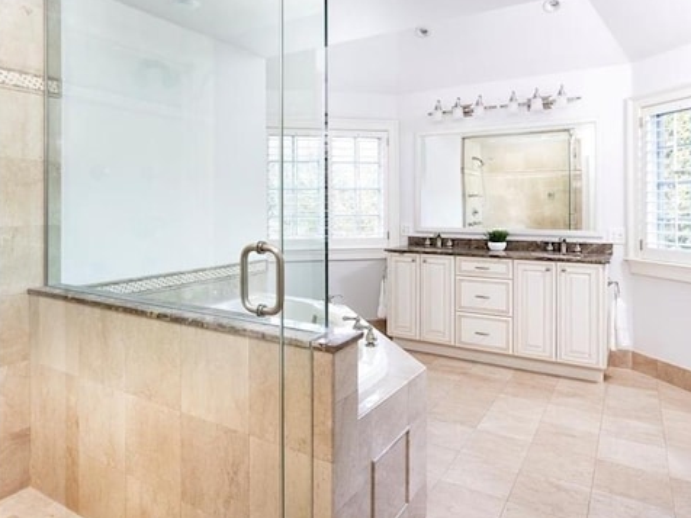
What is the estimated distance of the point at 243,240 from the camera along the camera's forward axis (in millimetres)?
1950

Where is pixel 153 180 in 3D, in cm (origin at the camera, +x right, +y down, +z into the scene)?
(-90, -37, 228)

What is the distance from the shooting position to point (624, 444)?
263 centimetres

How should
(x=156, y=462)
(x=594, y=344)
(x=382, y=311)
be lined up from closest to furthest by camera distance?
1. (x=156, y=462)
2. (x=594, y=344)
3. (x=382, y=311)

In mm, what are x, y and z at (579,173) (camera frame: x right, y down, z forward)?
(1824, -666, 3978)

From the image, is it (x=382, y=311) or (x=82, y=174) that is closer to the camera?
(x=82, y=174)

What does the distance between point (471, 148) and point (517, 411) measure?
7.76 ft

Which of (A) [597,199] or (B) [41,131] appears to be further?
(A) [597,199]

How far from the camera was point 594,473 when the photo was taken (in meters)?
2.32

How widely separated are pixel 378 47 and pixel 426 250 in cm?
167

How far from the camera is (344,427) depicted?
1.35 meters

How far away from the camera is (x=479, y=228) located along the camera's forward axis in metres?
4.44

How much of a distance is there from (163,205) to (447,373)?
96.6 inches

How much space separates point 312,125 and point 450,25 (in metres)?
2.67

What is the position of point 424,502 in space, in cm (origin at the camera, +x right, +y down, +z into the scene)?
(31, 96, 195)

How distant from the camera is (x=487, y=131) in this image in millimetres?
4317

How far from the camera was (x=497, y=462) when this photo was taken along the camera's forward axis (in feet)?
7.94

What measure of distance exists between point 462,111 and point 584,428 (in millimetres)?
2730

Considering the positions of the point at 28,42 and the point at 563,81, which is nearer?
the point at 28,42

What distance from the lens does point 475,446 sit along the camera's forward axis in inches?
102

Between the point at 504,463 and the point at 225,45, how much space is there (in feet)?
7.79

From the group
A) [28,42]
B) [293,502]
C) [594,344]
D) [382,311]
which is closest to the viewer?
[293,502]

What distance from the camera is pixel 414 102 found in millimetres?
4619
